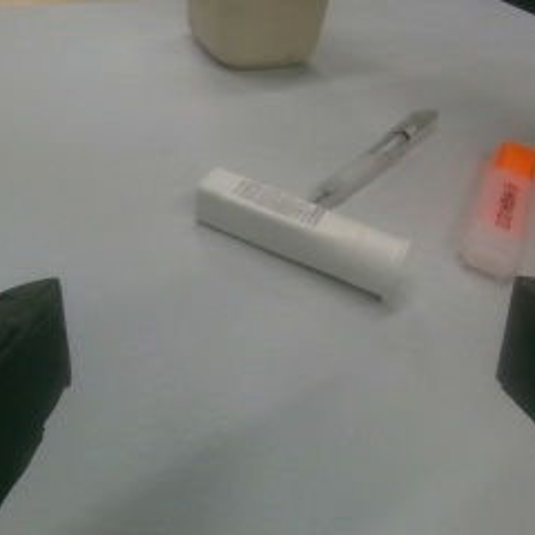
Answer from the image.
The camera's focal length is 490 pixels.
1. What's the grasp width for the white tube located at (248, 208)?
0.9 in
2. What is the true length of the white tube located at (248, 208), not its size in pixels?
3.4 in
